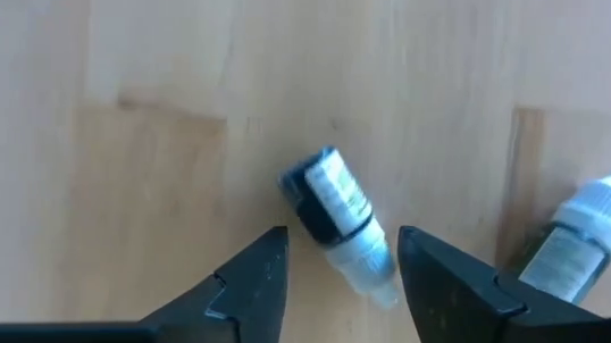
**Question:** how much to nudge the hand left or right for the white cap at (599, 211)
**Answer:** Right by 2.7in

